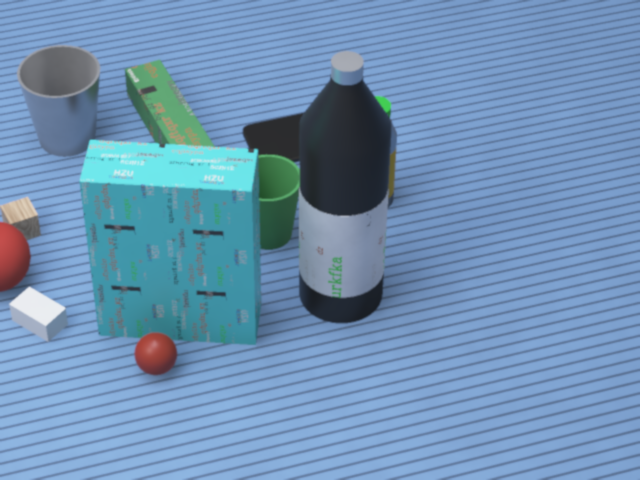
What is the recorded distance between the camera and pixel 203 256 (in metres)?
1.606

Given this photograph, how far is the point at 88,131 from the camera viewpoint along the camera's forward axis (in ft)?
6.162

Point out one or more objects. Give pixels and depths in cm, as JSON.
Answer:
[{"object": "box", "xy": [173, 240], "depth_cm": 159.3}]

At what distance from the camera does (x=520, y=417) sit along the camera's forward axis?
5.352ft

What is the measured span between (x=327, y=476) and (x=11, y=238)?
1.364 ft

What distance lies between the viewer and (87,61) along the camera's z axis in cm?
187.3

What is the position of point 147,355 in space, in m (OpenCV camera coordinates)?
(-0.170, 0.114, 1.636)

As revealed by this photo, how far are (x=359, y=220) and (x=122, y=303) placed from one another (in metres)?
0.255

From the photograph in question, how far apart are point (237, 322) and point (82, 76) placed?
395 mm

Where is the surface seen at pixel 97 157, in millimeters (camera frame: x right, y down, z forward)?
(-210, -78, 1569)

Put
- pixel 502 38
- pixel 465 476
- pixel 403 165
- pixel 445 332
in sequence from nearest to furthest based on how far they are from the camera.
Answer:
pixel 465 476
pixel 445 332
pixel 403 165
pixel 502 38

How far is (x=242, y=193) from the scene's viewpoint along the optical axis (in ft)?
5.061

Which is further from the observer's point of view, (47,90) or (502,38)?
(502,38)

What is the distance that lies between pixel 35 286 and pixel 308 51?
488 millimetres

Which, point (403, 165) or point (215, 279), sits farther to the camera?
point (403, 165)

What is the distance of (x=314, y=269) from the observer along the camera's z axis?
1674 mm

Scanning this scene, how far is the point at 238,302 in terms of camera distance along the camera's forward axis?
1649mm

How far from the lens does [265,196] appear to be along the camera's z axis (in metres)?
1.803
